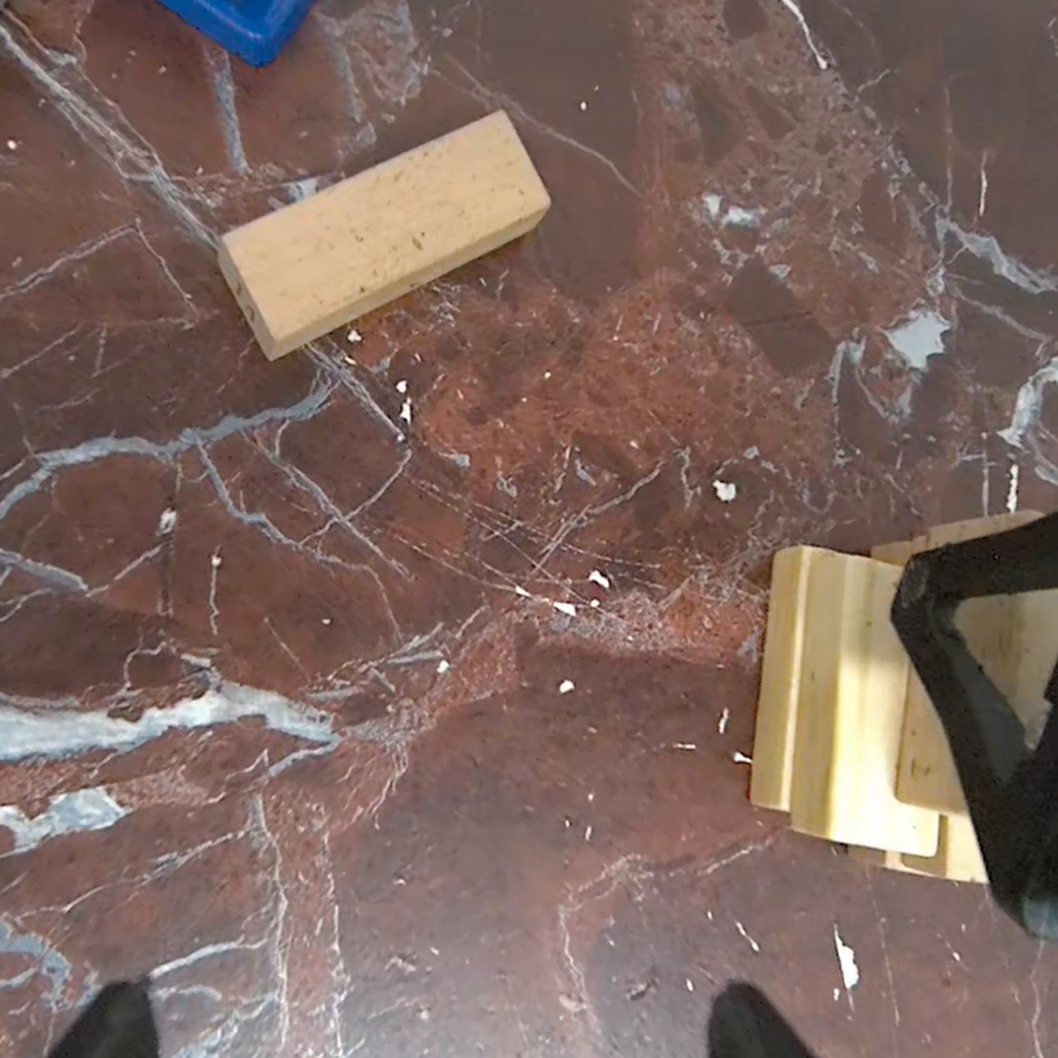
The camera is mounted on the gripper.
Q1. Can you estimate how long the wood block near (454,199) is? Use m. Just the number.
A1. 0.077

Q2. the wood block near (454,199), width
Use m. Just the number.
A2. 0.027

